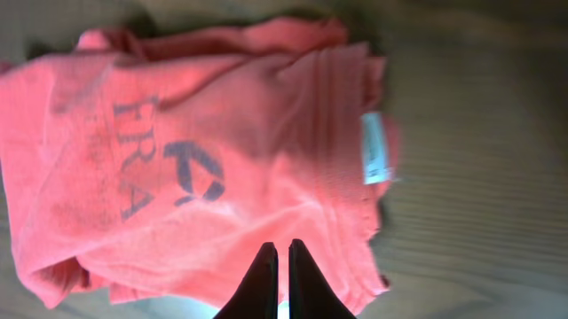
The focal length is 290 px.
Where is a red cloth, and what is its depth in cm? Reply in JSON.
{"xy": [180, 136], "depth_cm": 13.2}
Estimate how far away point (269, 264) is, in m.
0.07
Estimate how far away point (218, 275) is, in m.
0.17
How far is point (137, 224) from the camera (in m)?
0.14
